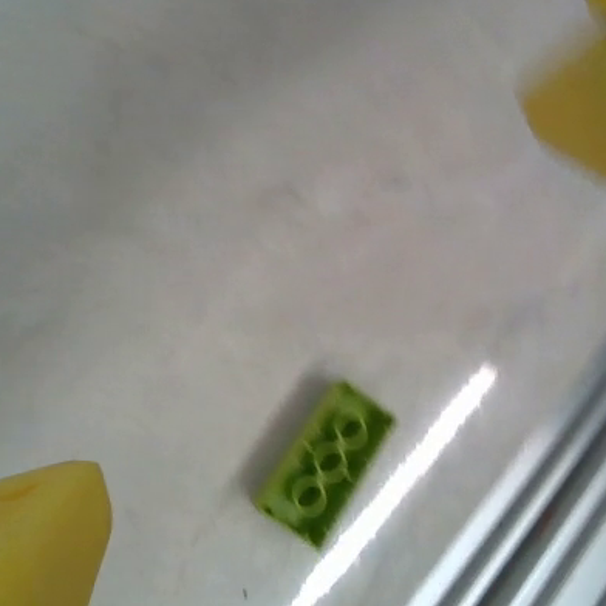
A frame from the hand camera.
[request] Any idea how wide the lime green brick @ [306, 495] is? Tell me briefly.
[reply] Close to 0.032 m.
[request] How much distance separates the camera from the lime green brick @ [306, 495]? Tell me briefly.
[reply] 0.251 m or so.
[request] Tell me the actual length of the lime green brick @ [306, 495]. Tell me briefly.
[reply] I make the lime green brick @ [306, 495] about 0.062 m.
